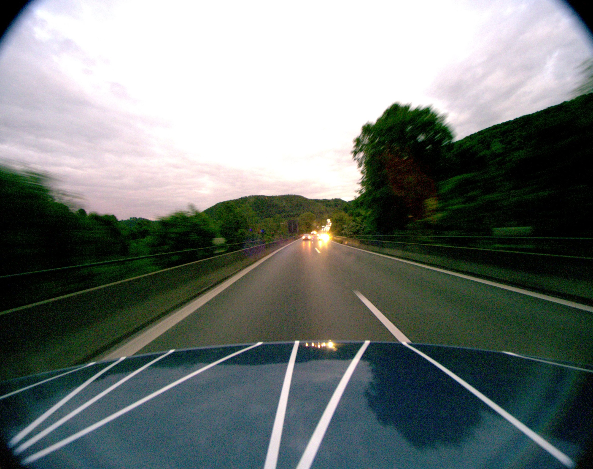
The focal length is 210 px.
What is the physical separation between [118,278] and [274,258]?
8.65 meters

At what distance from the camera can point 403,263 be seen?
34.0 ft

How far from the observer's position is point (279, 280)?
302 inches

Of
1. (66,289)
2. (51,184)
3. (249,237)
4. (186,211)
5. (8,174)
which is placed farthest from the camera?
(249,237)

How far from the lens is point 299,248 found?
23.4 m

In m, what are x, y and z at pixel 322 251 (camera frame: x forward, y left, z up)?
(18.47, -2.21, -1.30)

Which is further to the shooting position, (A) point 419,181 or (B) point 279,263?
(A) point 419,181

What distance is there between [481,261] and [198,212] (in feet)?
58.7

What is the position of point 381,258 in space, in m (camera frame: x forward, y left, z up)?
(12.62, -5.10, -1.30)

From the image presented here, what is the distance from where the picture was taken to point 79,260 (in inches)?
413

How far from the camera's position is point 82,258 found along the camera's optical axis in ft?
38.9

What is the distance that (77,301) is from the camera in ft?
32.6

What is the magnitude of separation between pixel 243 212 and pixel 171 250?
49.3 m

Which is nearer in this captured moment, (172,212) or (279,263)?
(279,263)

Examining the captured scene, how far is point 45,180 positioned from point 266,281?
11.9 meters

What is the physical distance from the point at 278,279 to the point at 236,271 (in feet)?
6.95

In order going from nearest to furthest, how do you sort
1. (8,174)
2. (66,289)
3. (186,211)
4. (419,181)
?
(66,289), (8,174), (186,211), (419,181)

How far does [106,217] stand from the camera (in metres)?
31.8

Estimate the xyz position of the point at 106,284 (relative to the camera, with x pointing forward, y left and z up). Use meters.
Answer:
(10.57, 9.68, -2.40)

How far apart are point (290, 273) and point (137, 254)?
4626 centimetres

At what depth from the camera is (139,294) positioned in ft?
12.5

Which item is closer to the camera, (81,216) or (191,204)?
(81,216)

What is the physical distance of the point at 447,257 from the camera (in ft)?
26.3
